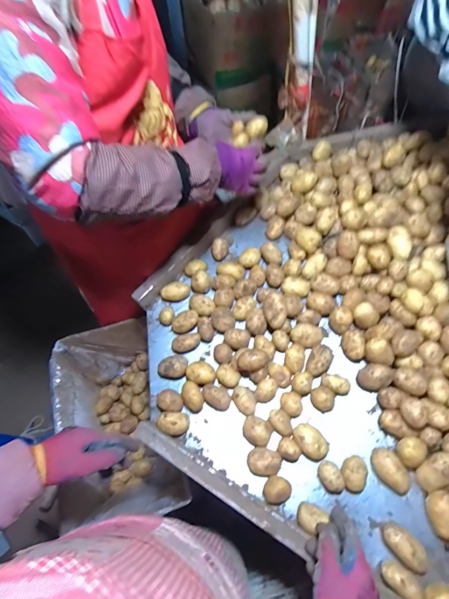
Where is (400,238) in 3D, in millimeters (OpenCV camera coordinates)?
(362, -125, 654)

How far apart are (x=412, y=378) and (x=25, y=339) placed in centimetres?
177.4

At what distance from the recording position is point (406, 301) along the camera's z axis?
0.60 m

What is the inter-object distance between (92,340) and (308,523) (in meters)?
0.61

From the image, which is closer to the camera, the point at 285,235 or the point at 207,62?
the point at 285,235

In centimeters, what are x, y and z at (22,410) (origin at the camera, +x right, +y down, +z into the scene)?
(-100.8, 55.2, 159.1)

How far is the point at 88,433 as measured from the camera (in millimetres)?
468

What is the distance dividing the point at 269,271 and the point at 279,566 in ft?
2.09

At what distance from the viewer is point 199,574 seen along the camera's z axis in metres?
0.43

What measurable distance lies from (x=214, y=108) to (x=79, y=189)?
404mm

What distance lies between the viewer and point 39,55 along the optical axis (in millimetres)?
351

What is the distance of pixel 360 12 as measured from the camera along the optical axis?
1.30 metres

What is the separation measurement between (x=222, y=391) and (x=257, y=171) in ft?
1.41

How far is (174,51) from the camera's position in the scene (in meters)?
1.25

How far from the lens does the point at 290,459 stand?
1.746ft

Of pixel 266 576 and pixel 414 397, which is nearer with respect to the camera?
pixel 414 397

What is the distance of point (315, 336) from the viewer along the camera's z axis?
62.0 cm

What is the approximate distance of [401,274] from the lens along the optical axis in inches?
24.59

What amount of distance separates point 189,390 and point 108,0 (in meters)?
0.59

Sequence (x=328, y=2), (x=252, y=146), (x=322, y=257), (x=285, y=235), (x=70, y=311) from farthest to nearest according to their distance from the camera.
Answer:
(x=70, y=311)
(x=328, y=2)
(x=285, y=235)
(x=322, y=257)
(x=252, y=146)

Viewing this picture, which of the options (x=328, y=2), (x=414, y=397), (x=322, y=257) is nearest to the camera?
(x=414, y=397)

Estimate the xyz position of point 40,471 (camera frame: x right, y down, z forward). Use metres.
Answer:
(-0.238, 0.222, 0.413)

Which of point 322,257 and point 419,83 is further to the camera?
point 419,83
